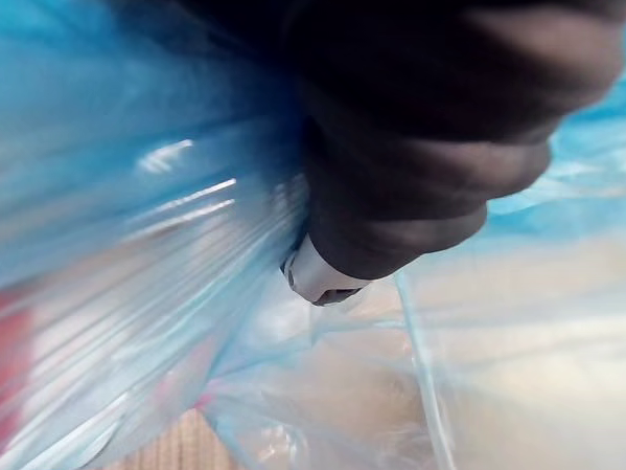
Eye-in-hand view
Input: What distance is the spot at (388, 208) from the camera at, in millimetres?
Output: Estimated at 93 millimetres.
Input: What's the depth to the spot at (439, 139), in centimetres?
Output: Its depth is about 7.7 centimetres.
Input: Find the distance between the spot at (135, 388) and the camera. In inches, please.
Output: Approximately 5.5 inches.
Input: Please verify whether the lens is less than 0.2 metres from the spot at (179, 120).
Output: yep
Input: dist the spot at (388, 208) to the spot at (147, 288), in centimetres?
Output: That's roughly 9.2 centimetres.
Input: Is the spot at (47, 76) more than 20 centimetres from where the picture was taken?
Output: nope
